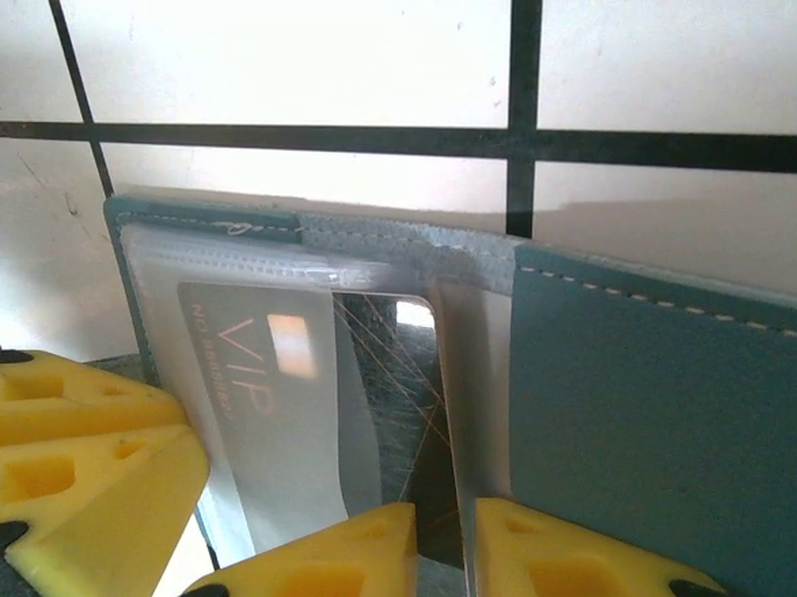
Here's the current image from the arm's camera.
how much sideways and how much vertical for the gripper to target the dark strip seen at (98, 162)
Report lengths in cm. Digits only. Positive means right and down. (-7.8, -5.3)
What distance along the pointing axis separates the jaws from the dark strip seen at (98, 162), in cm? Digits only. 5.5
